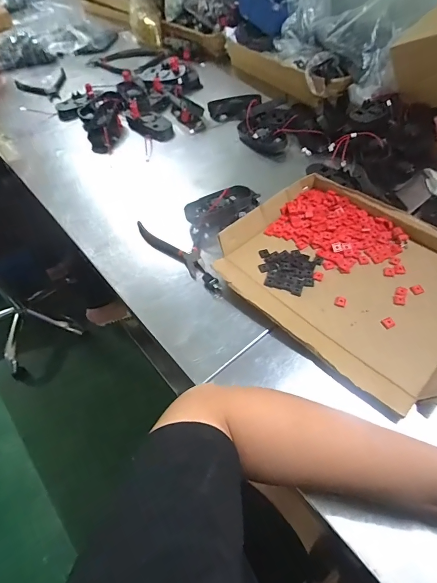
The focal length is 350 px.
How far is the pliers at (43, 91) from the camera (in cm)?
83.6
